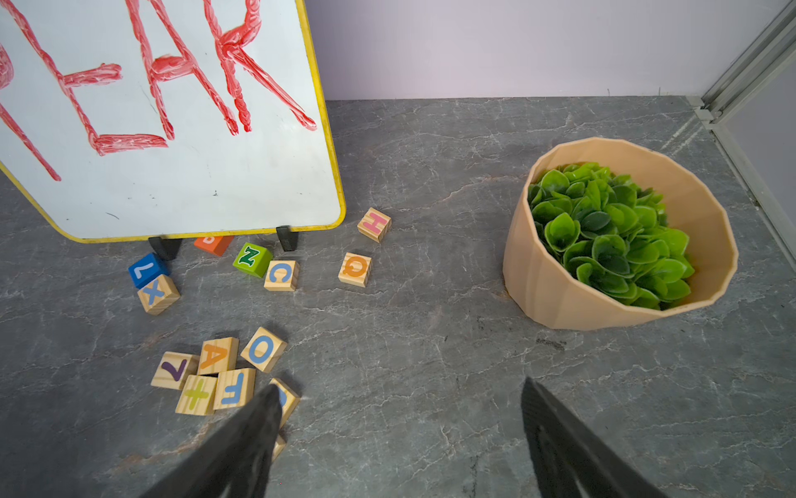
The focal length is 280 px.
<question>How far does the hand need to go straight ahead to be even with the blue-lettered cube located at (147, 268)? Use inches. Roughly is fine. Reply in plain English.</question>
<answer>The remaining forward travel before the fingers are even with the blue-lettered cube located at (147, 268) is 8 inches.</answer>
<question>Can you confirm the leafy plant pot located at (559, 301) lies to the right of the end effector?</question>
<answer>yes</answer>
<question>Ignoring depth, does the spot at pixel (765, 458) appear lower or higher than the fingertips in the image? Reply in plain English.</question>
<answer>The spot at pixel (765, 458) is lower in the image.</answer>
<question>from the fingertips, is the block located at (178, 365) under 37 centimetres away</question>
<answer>yes</answer>
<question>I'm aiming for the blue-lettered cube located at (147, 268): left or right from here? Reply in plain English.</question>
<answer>In this image, the blue-lettered cube located at (147, 268) sits on the gripper's left.</answer>
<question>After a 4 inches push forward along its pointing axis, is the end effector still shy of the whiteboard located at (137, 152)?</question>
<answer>yes</answer>
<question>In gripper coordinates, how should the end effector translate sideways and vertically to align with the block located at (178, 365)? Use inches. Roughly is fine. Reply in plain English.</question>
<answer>In the end effector's frame, pointing the fingers straight at the block located at (178, 365) calls for a shift of 9 inches left and 5 inches down.</answer>
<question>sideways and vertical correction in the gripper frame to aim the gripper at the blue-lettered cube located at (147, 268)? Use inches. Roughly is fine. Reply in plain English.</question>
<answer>The sideways and vertical offset from the gripper's axis to the blue-lettered cube located at (147, 268) is 12 inches left and 3 inches down.</answer>
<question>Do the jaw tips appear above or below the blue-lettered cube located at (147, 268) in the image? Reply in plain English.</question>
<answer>The jaw tips appear below the blue-lettered cube located at (147, 268) in the image.</answer>
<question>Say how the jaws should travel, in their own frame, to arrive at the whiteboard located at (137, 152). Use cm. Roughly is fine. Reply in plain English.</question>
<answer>The fingertips will meet the whiteboard located at (137, 152) after a gripper-frame move of 26 centimetres left, 4 centimetres up and 22 centimetres forward.</answer>
